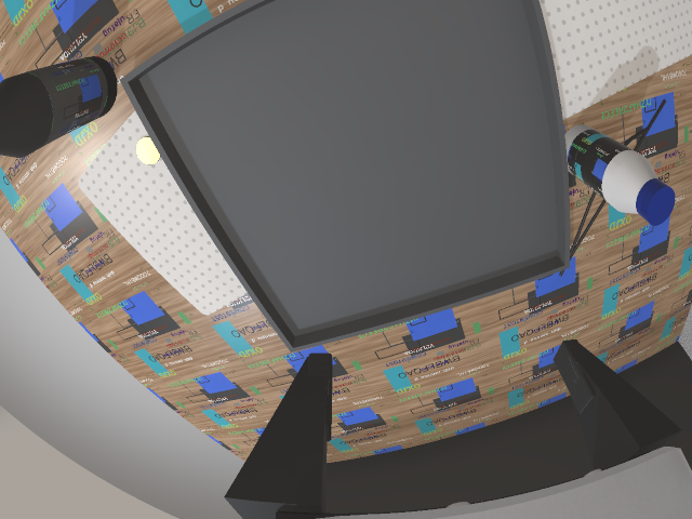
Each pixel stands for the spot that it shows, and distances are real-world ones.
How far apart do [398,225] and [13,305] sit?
7.441ft

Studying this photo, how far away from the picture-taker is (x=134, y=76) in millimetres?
207

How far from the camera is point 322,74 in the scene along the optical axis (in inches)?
9.10

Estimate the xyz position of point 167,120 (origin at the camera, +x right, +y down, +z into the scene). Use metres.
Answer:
(-0.144, -0.112, 0.245)

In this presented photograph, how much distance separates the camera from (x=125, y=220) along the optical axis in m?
0.299

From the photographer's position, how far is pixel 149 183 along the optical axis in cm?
27.9

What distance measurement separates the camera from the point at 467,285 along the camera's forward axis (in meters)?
0.344

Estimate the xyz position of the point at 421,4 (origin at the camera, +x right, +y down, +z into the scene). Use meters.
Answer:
(0.053, -0.179, 0.200)

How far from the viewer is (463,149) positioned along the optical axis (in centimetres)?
26.4

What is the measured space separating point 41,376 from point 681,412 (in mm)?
3180

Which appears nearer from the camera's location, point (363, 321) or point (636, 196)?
point (636, 196)

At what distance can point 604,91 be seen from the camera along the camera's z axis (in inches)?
8.95

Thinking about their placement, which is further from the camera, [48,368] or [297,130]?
[48,368]

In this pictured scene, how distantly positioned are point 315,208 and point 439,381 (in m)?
0.295

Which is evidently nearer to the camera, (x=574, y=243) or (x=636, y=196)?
(x=636, y=196)

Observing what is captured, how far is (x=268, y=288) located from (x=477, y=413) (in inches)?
15.42

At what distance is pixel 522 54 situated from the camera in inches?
8.51
